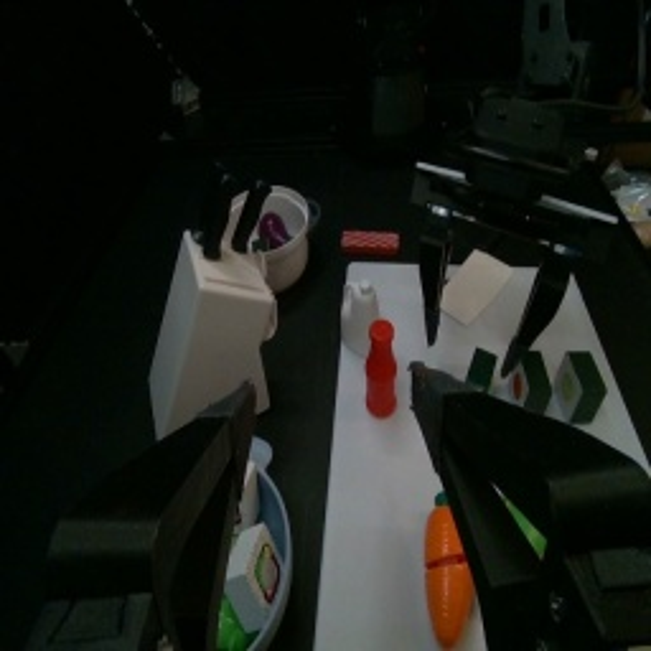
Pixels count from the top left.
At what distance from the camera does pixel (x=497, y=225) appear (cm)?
29.2 centimeters.
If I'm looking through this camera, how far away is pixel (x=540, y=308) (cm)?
30.3 centimeters.
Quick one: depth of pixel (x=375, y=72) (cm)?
63.9 centimeters.
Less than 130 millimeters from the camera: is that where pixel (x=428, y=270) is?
No.
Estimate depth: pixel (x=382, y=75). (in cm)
63.6 centimeters.
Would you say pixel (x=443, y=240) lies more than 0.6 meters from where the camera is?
No.
